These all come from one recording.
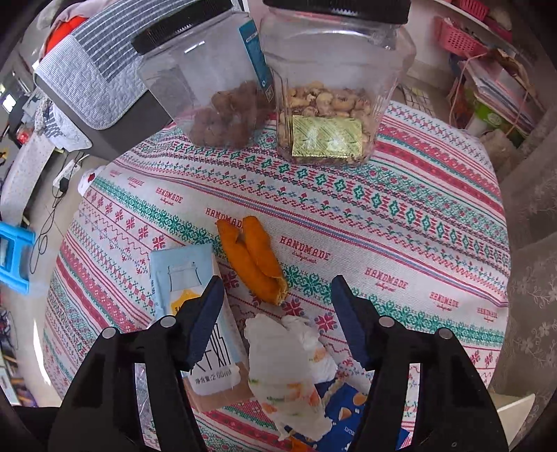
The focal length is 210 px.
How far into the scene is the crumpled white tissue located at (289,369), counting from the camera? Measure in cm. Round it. The distance between the camera and the crumpled white tissue located at (289,369) comes out to 10 cm.
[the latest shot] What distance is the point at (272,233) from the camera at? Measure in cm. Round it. The camera is separated from the point at (272,233) by 17 cm.
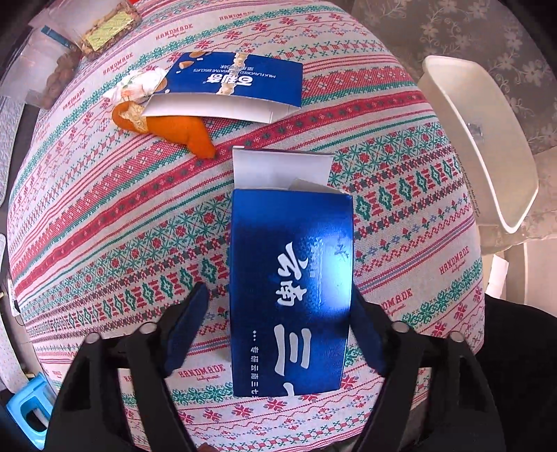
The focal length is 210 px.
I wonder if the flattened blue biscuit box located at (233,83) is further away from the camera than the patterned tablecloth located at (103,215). No.
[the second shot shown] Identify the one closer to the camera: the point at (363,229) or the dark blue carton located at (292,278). For the point at (363,229) versus the dark blue carton located at (292,278), closer to the camera is the dark blue carton located at (292,278).
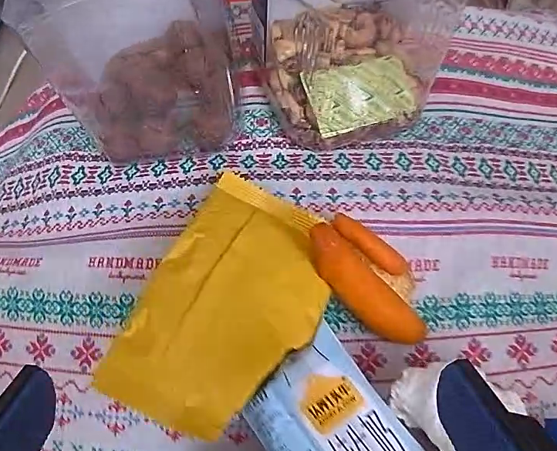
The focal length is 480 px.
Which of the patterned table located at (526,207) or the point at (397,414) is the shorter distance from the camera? The patterned table located at (526,207) and the point at (397,414) differ in depth, and the closer of them is the point at (397,414).
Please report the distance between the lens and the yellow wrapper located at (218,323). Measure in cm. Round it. The camera depth at the yellow wrapper located at (218,323) is 17 cm.
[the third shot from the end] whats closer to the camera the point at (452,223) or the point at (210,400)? Between the point at (452,223) and the point at (210,400), the lens is nearest to the point at (210,400).
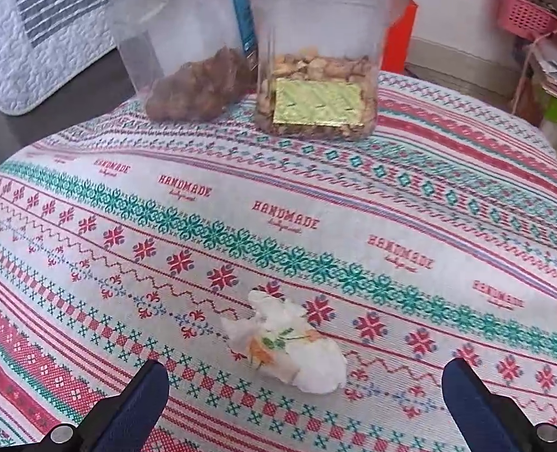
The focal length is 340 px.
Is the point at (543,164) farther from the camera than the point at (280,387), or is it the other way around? Out of the point at (543,164) and the point at (280,387), the one further from the camera is the point at (543,164).
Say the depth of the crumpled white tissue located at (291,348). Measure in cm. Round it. The distance from the camera to the crumpled white tissue located at (291,348) is 14 cm.
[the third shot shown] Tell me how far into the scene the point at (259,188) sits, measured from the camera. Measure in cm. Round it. From where the picture was taken, the point at (259,188) is about 24 cm away.
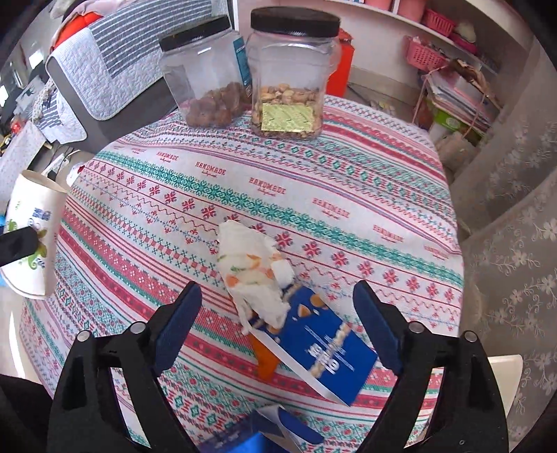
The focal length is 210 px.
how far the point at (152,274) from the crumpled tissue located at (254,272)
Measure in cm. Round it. Between the point at (152,274) and the crumpled tissue located at (254,272), the distance is 13 cm.
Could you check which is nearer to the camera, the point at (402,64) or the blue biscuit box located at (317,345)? In this photo, of the point at (402,64) and the blue biscuit box located at (317,345), the one closer to the camera is the blue biscuit box located at (317,345).
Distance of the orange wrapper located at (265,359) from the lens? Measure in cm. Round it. In camera coordinates, the orange wrapper located at (265,359) has a depth of 15 cm.
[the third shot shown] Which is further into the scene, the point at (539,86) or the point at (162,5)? Ranking the point at (539,86) and the point at (162,5) by depth, the farther comes out as the point at (539,86).
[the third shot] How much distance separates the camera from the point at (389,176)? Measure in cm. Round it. The camera sees the point at (389,176) at a depth of 26 cm.
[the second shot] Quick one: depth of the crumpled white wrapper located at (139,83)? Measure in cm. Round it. The crumpled white wrapper located at (139,83) appears at a camera distance of 11 cm.
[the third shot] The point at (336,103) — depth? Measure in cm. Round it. Along the camera's viewing axis, the point at (336,103) is 26 cm out.
